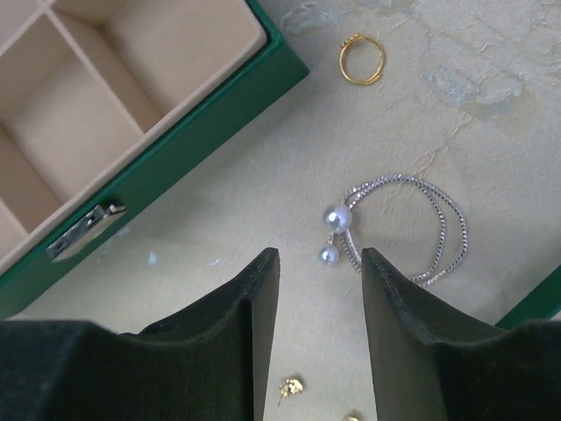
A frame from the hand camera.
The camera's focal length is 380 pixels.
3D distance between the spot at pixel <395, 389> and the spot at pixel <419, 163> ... 0.131 meters
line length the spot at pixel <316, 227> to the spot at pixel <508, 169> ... 0.100 meters
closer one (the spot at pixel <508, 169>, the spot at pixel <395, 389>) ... the spot at pixel <395, 389>
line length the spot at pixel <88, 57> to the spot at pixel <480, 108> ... 0.180 meters
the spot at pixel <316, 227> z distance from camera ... 0.201 meters
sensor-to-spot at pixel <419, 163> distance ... 0.184 meters
